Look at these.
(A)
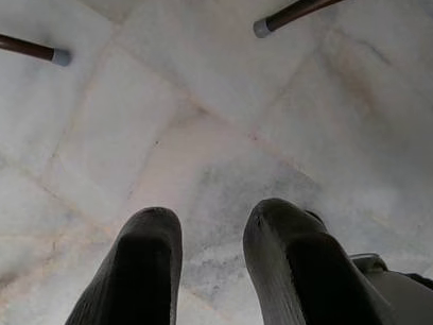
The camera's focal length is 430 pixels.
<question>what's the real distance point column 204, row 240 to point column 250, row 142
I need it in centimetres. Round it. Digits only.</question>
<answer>17</answer>
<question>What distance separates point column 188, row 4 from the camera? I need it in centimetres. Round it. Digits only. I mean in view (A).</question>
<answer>72</answer>
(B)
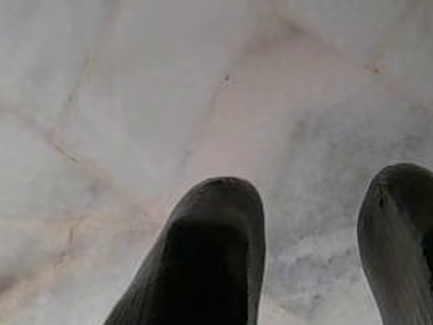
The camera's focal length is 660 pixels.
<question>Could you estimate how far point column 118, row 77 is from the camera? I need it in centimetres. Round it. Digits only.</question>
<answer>74</answer>
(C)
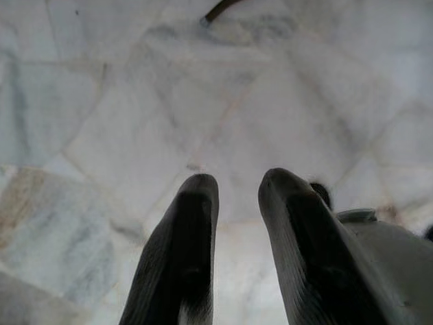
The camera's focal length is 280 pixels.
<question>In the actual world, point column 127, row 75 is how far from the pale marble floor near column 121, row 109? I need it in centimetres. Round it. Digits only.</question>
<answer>10</answer>
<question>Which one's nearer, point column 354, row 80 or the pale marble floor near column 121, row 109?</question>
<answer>point column 354, row 80</answer>
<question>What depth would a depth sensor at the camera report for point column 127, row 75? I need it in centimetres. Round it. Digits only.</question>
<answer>81</answer>
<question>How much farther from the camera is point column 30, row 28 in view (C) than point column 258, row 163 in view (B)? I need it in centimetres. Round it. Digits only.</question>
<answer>19</answer>
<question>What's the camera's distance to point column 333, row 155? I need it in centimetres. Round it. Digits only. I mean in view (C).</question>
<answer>66</answer>
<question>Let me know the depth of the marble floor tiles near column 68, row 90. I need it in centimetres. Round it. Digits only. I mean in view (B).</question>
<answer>76</answer>
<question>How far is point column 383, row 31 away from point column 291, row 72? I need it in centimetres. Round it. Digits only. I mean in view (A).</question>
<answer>14</answer>
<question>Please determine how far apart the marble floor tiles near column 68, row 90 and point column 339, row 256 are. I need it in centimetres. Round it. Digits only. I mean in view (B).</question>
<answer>35</answer>
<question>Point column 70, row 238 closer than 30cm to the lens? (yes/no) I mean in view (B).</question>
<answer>No</answer>
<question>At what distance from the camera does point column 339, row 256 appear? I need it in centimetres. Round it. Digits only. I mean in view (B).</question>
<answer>67</answer>
